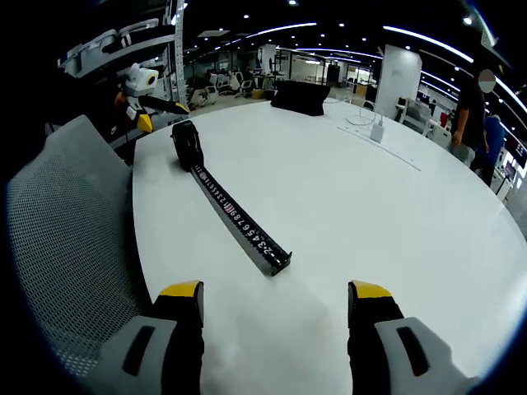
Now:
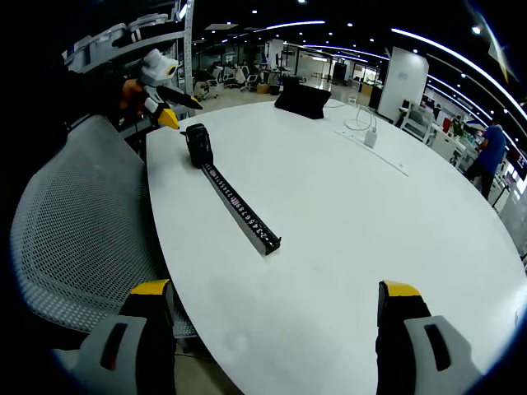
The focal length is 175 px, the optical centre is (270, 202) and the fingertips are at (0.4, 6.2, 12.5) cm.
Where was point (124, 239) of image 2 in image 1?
[106, 257]
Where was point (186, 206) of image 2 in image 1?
[171, 214]
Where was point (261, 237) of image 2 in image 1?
[264, 253]
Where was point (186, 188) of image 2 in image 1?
[174, 194]
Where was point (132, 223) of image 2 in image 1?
[115, 238]
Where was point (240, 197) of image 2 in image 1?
[235, 203]
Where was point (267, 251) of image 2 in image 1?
[274, 271]
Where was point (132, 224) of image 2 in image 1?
[115, 239]
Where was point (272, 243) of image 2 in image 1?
[279, 261]
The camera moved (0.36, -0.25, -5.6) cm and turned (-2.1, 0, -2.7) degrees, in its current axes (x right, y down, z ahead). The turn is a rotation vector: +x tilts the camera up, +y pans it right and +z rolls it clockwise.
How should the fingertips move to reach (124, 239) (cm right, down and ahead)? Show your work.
Same point in image 1: (106, 257)
Lens distortion: too large to triangulate
Depth by eye ≈ 18.5 cm
Right of the camera ≈ -21.1 cm
Down from the camera ≈ 5.5 cm
From the fingertips = (right, down, depth) - fingertips = (-21.1, 5.5, 18.5) - (0.4, 6.2, 12.5) = (-21.5, -0.7, 6.0) cm
Would the fingertips close on that exact spot? no
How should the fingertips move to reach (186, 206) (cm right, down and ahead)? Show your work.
Same point in image 1: (171, 214)
Lens distortion: too large to triangulate
Depth by eye ≈ 27.8 cm
Right of the camera ≈ -14.4 cm
Down from the camera ≈ 0.7 cm
From the fingertips = (right, down, depth) - fingertips = (-14.4, 0.7, 27.8) - (0.4, 6.2, 12.5) = (-14.8, -5.5, 15.3) cm
Would the fingertips close on that exact spot? no
